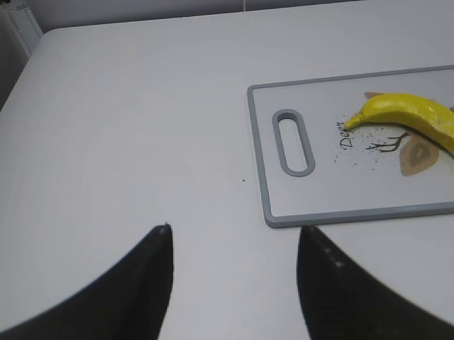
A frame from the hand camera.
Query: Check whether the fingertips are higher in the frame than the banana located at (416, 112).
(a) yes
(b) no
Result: b
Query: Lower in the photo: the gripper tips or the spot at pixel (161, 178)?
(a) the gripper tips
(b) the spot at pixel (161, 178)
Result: a
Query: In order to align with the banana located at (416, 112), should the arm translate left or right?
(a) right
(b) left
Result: a
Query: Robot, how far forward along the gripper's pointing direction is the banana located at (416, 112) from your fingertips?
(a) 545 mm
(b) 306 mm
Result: b
